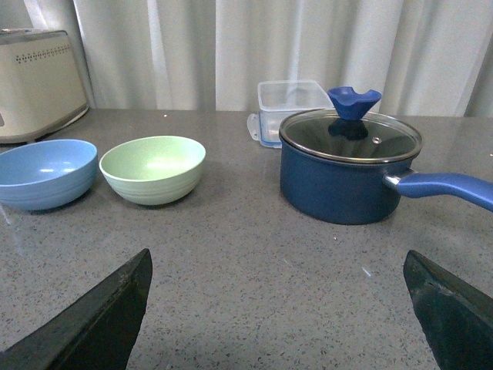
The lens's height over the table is nine inches.
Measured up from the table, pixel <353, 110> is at five inches.
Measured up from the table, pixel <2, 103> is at three inches.
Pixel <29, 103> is three inches above the table.
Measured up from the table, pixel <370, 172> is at three inches.
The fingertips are six inches off the table.
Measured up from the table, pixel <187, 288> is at zero inches.
